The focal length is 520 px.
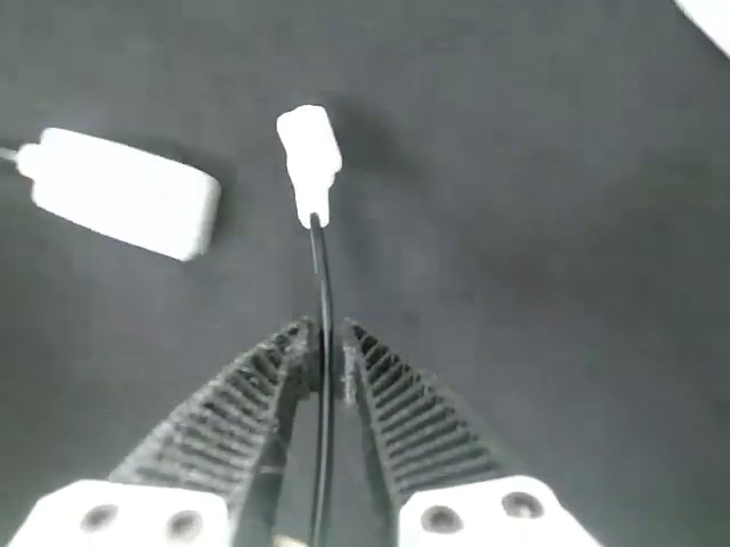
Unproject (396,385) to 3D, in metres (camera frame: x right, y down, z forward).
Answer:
(0.008, 0.025, 0.106)

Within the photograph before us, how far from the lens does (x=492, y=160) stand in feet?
0.632

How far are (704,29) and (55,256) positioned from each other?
0.821 ft

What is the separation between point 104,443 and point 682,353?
232 millimetres

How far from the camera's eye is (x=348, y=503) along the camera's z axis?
0.214 metres

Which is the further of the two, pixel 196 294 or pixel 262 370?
pixel 196 294

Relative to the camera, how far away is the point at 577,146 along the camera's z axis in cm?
19.2

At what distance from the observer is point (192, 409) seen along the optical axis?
0.096 meters

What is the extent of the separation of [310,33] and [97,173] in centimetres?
8.8

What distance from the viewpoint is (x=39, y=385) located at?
0.673 ft

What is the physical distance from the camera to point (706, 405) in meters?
0.207

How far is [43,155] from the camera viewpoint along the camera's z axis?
176 millimetres

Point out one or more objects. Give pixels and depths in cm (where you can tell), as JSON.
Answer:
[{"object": "black cord", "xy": [321, 274]}, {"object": "small white two-prong plug", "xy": [307, 147], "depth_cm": 15.5}]

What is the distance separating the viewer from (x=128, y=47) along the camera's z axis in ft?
0.609

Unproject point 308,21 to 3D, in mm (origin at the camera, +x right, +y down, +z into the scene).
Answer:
(-18, -87, 185)

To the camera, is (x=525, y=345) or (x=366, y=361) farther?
(x=525, y=345)

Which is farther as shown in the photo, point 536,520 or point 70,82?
point 70,82
